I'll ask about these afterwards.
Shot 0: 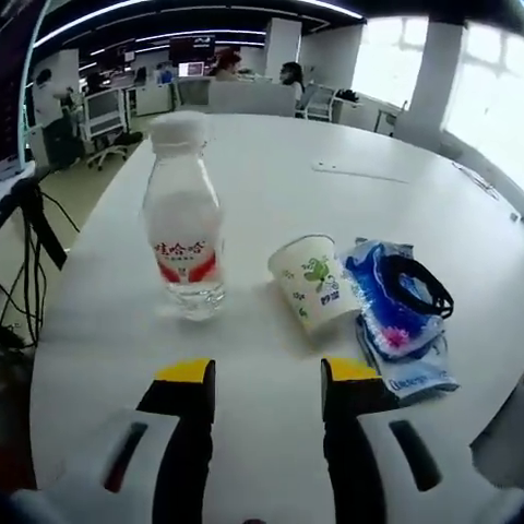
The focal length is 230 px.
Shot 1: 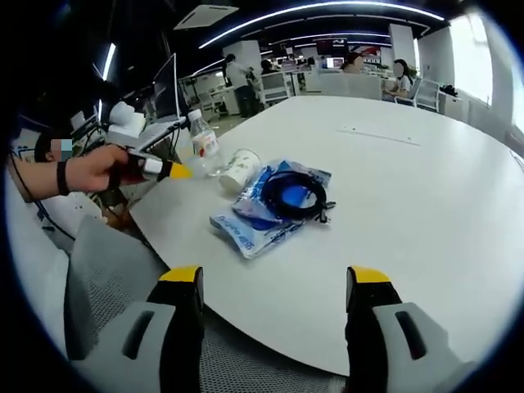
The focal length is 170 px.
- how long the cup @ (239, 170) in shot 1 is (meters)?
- approx. 0.099 meters
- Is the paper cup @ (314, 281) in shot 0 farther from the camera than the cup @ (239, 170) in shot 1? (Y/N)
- N
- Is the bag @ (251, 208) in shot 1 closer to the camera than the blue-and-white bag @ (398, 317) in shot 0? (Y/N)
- N
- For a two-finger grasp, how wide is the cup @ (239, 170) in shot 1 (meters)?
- approx. 0.056 meters
